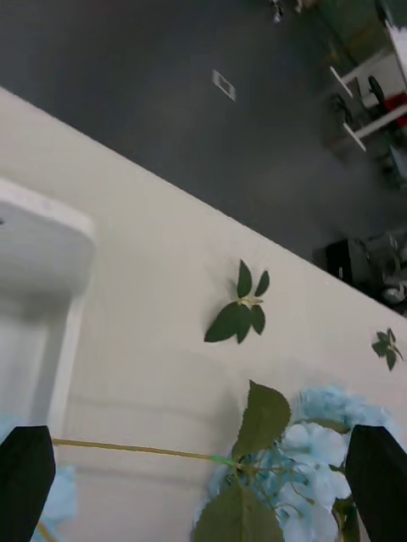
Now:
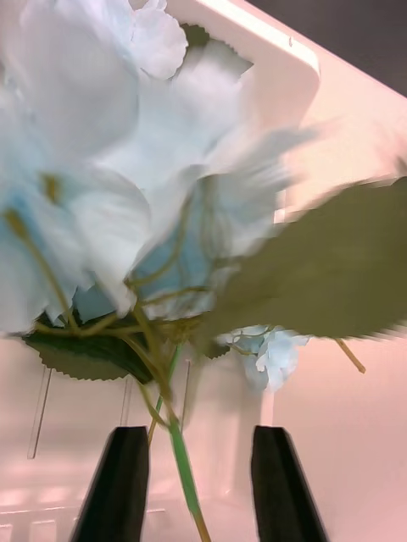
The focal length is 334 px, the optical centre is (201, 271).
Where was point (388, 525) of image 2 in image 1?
out of view
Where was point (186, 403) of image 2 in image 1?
out of view
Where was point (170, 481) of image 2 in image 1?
out of view
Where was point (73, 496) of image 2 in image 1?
out of view
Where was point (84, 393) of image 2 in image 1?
out of view
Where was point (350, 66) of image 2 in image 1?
[182, 193]
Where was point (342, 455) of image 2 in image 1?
out of view
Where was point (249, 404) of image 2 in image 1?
out of view
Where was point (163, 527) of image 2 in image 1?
out of view
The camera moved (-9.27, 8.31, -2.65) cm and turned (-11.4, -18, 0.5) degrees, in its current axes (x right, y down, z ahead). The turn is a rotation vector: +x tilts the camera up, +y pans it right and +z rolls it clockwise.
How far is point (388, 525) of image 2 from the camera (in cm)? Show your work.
Match in image 1: out of view, so can't triangulate
Estimated depth ≈ 36.4 cm
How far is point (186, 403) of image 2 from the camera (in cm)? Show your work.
Match in image 1: out of view, so can't triangulate
Estimated depth ≈ 27.8 cm
